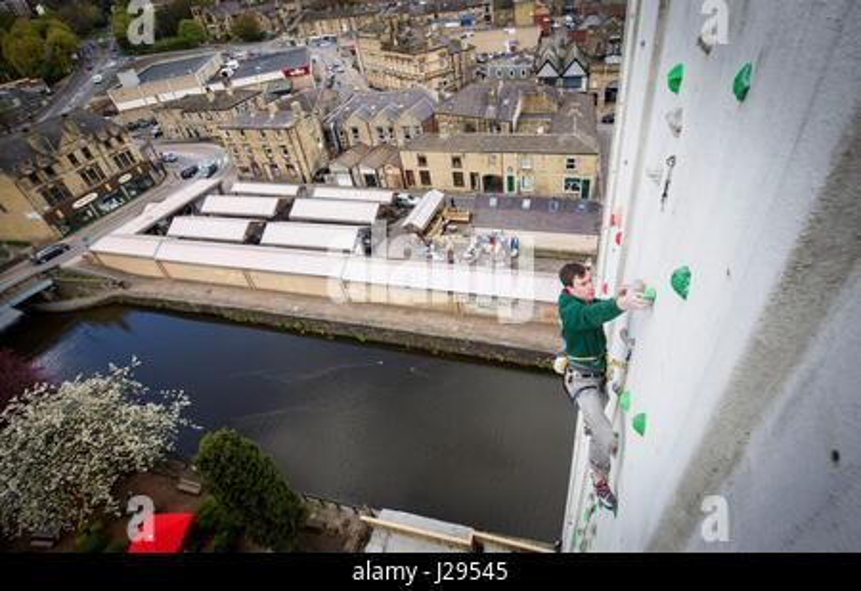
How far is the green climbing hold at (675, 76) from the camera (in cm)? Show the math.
Edges: (679, 63), (672, 93)
True size ≈ 16.3 cm
Size in the image = √((679 - 672)² + (93 - 63)²) = 31 px
Focal length ≈ 440 px
Depth = focal length · true size / size in the image = 440 · 16.3 / 31 = 231.4 cm
